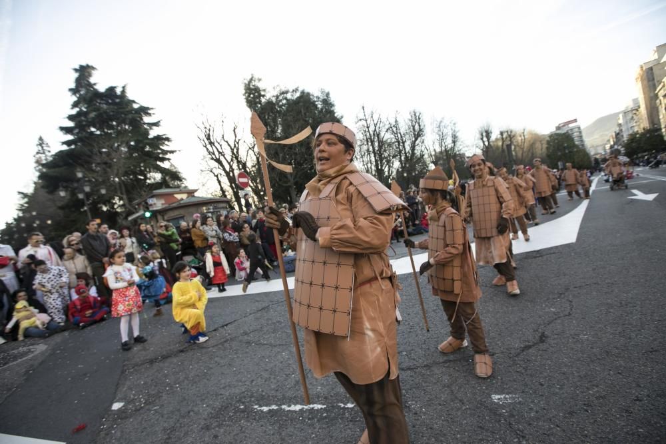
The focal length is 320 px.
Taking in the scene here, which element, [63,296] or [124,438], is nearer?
[124,438]

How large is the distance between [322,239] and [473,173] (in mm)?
3776

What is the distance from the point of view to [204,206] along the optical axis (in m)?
31.1

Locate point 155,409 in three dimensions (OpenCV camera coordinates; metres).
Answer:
(-1.79, 1.89, 3.28)

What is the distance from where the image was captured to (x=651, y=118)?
69938 mm

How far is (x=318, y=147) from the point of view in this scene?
2062 mm

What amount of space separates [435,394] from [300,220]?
191cm

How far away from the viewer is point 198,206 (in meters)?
30.8

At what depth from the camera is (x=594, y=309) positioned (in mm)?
3580

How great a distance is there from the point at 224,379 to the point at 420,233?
10028 millimetres

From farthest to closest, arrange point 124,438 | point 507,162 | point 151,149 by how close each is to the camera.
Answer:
point 507,162 > point 151,149 > point 124,438

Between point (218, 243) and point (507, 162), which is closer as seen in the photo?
point (218, 243)

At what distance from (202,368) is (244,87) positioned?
94.6 ft

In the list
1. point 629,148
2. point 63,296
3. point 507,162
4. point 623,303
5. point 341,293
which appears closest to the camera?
point 341,293

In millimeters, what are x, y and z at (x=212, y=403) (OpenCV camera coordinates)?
(-1170, 1770, 3162)

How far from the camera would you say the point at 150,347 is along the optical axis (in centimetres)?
498

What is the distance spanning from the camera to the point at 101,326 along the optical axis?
6.62m

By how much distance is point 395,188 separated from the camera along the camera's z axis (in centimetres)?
439

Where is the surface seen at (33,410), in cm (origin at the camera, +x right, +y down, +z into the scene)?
(-342, 215, 371)

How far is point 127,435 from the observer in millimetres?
2916

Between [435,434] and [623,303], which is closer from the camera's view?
[435,434]

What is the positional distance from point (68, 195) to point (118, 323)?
2940cm

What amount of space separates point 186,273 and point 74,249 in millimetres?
5104
